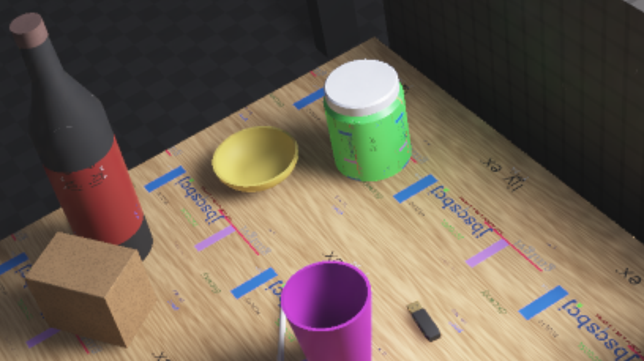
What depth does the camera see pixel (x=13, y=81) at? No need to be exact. It's 2813 millimeters away.
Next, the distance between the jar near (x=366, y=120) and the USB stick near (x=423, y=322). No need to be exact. Straight line: 218 millimeters.
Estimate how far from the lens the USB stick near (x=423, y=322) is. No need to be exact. Roughly 1093 millimeters from the viewpoint.
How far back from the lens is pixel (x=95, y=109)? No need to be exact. Roughly 1095 millimeters.
